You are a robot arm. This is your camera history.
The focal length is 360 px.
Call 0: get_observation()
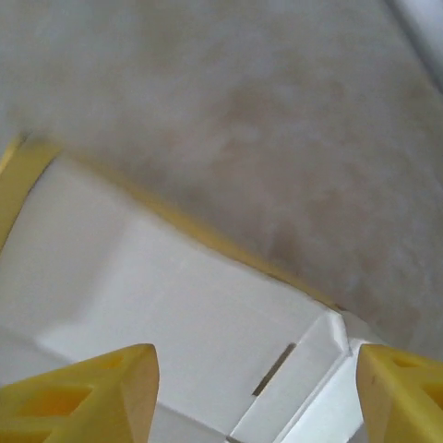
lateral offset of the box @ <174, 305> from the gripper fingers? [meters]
left 0.062 meters
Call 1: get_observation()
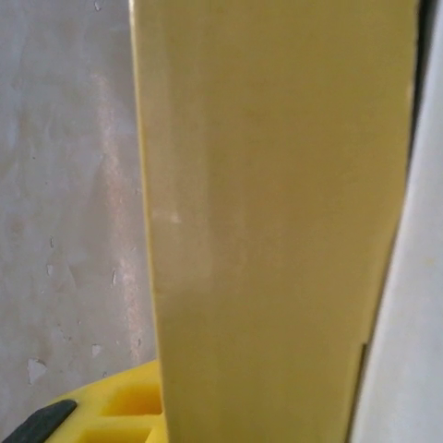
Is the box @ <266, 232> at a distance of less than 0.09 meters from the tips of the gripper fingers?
yes
